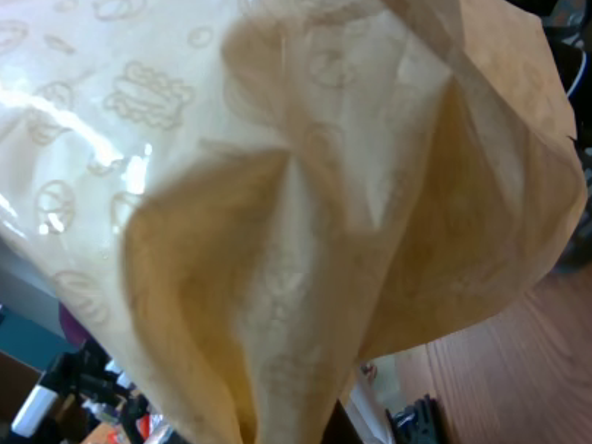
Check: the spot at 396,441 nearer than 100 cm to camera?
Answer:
yes
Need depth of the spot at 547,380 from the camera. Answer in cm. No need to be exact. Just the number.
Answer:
61
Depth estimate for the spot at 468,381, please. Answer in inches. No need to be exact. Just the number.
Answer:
3
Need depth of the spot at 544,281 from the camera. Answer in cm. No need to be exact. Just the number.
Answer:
70
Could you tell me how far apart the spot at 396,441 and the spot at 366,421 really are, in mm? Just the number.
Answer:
75
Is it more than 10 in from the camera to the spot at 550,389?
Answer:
yes
